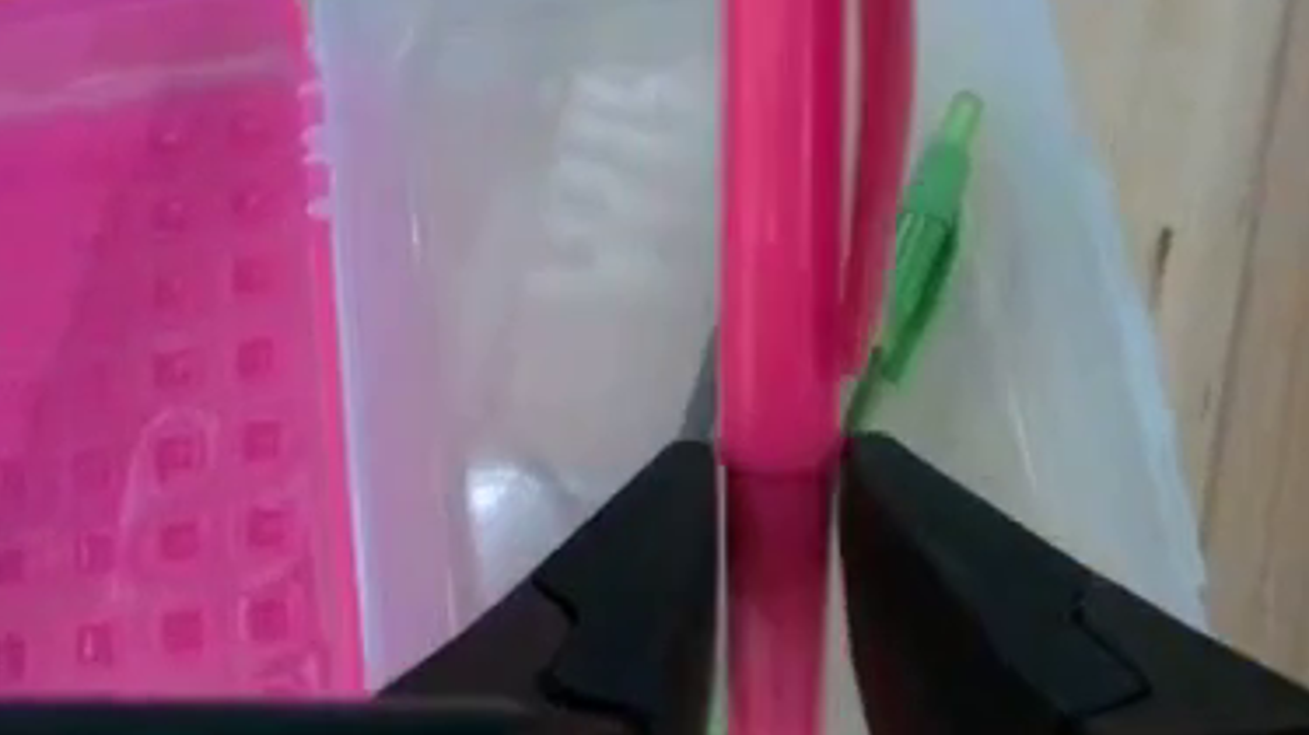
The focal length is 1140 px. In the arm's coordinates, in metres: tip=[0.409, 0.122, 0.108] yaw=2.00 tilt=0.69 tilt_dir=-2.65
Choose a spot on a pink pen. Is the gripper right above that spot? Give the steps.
Pink pen: pixel (778, 148)
Going straight down, the gripper lands at: (784, 492)
Gap right in the picture ≈ 0.000 m
Gap up in the picture ≈ 0.025 m
Picture right, in the arm's axes = (cos(yaw), sin(yaw)) = (cos(2.00), sin(2.00)) = (-0.416, 0.909)
Picture up, in the arm's axes = (-sin(yaw), cos(yaw)) = (-0.909, -0.416)
Move = gap right * picture right + gap up * picture up = 0.000 * (-0.416, 0.909) + 0.025 * (-0.909, -0.416) = (-0.023, -0.010) m
Goal = tip + move = (0.409, 0.122) + (-0.023, -0.010) = (0.386, 0.112) m
Distance to move = sqrt((-0.023)^2 + (-0.010)^2) = 0.025 m
Lined up (within 0.02 m)? 0.025 >= 0.02, so no
